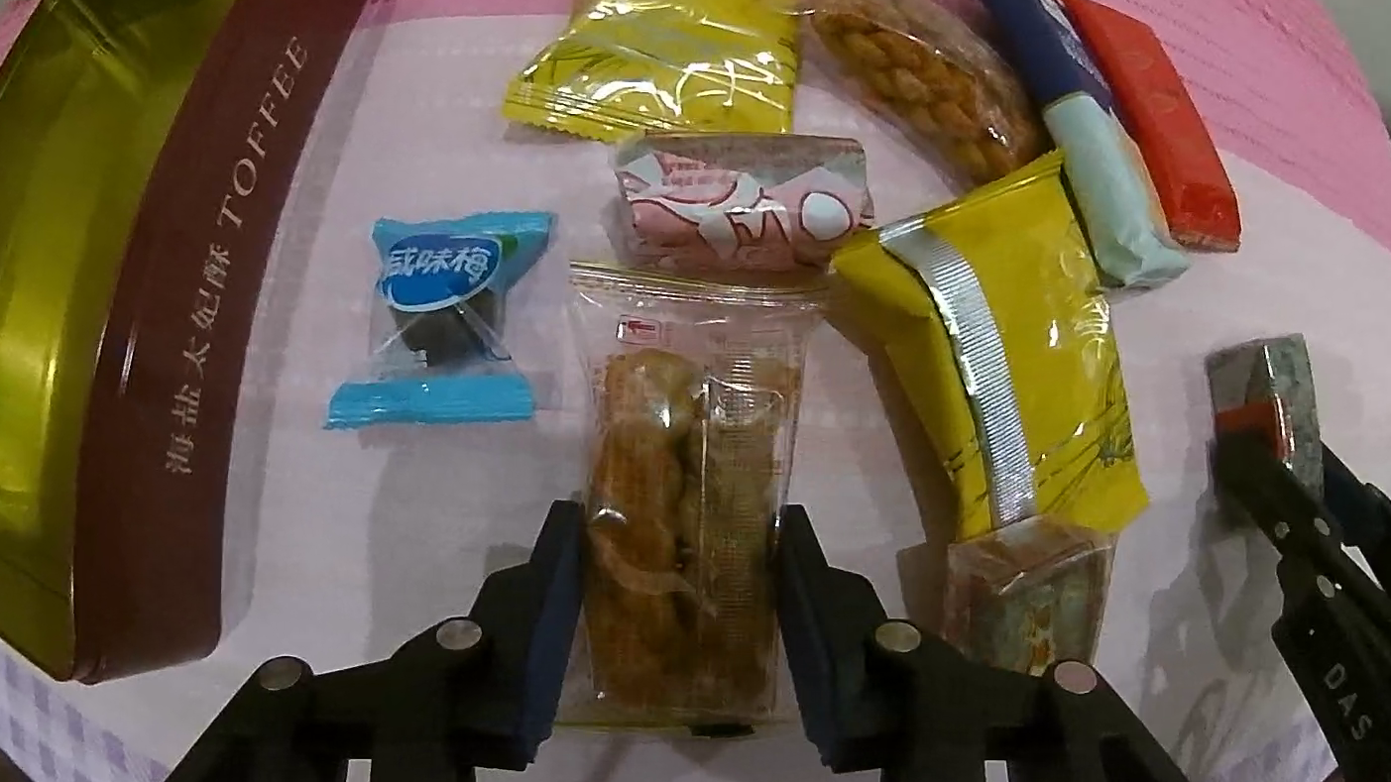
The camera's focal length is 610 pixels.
the blue plum candy at (x=440, y=320) distance from the small orange wrapped sweet at (x=1030, y=603): 13 centimeters
required jaw opening for the pink wrapped sweet at (x=743, y=196): 3 centimeters
